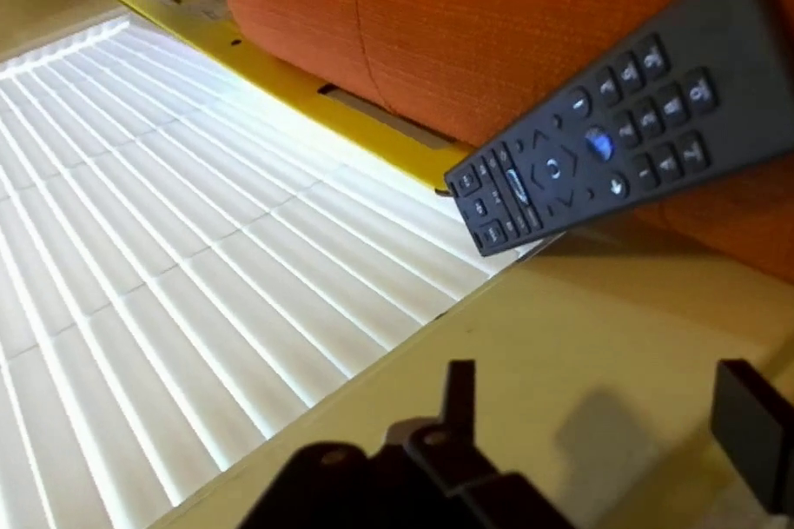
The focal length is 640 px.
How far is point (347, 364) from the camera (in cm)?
28.9
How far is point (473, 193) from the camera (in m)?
0.285
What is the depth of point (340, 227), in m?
0.385
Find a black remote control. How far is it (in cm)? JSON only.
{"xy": [684, 108], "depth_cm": 17.9}
